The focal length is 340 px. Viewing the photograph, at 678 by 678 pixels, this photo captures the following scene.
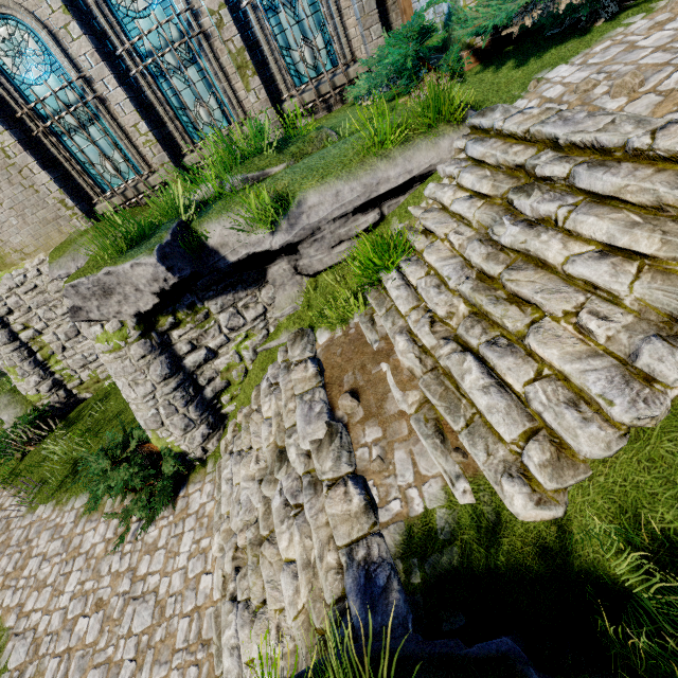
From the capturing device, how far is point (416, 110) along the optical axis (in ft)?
17.1

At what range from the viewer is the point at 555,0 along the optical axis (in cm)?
449

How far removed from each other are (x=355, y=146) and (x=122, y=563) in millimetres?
8820

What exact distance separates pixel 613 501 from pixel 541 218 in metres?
2.69

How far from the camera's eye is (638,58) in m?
3.81

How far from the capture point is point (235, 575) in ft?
16.3

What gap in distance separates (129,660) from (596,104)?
9890 mm

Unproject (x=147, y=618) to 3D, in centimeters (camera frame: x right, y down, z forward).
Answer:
(-319, 465, 565)

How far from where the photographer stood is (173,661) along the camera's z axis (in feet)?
16.2

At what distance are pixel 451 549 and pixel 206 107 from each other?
10.2 meters

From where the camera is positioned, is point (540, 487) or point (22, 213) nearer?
point (540, 487)

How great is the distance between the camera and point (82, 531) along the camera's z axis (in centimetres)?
752

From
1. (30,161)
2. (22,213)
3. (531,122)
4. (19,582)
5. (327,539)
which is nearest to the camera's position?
(327,539)

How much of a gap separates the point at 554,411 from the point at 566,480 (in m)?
0.52

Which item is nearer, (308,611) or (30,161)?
(308,611)

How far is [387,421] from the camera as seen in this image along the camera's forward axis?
4141 millimetres

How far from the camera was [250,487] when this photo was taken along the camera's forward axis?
5539mm

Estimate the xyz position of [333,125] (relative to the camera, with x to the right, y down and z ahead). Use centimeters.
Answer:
(-13, -482, 765)

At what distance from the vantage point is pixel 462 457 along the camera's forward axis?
3316 millimetres

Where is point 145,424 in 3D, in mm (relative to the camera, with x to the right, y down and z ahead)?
(-4021, 1774, 7051)

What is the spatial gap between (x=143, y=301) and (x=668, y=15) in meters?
8.22

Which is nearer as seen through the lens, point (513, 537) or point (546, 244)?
point (513, 537)

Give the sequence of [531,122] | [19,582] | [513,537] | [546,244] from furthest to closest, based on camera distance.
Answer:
[19,582]
[531,122]
[546,244]
[513,537]
